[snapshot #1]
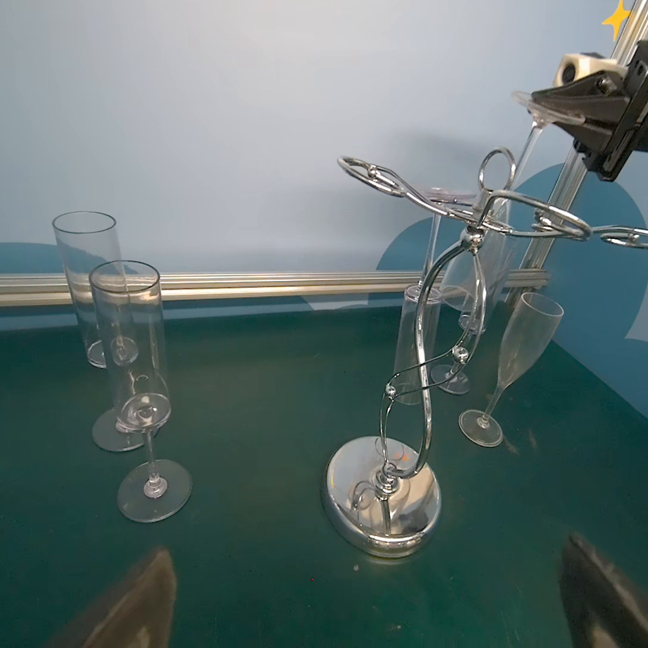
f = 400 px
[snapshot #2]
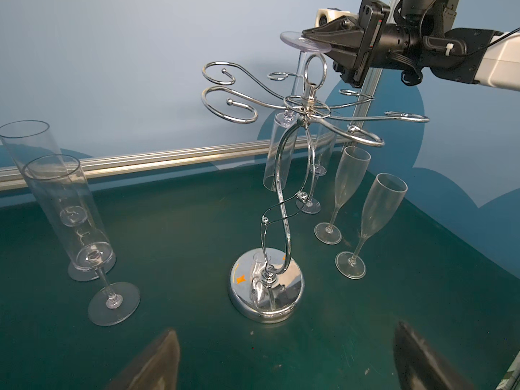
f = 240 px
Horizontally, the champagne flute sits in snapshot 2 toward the right.
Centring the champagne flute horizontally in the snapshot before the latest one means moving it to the left.
